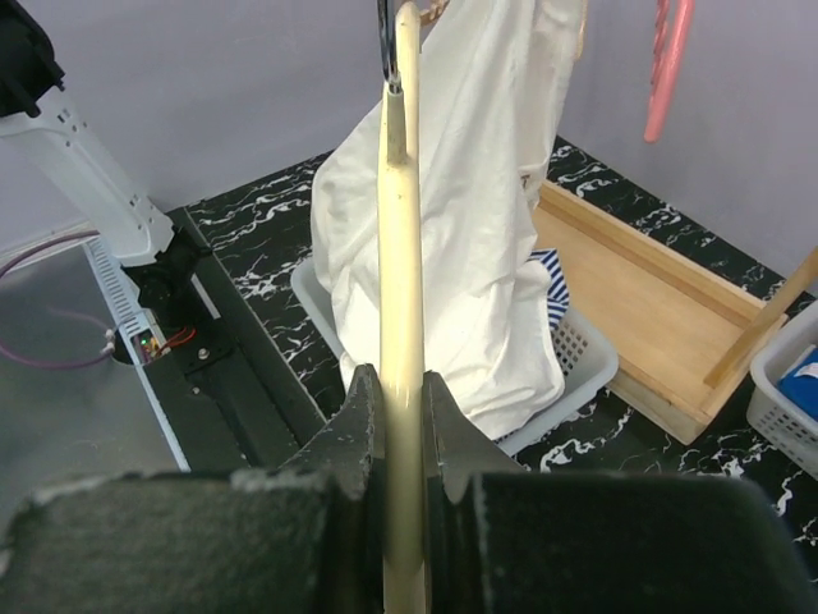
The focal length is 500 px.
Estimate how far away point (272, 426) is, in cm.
61.6
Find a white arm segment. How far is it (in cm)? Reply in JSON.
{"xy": [58, 141], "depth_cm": 46.3}
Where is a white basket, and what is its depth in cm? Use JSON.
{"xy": [586, 354], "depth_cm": 58.6}
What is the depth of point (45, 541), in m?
0.03
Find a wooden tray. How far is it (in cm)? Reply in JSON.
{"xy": [671, 316], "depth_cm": 71.9}
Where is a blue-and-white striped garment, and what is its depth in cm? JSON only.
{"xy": [557, 307], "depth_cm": 54.9}
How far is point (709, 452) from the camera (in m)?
0.60
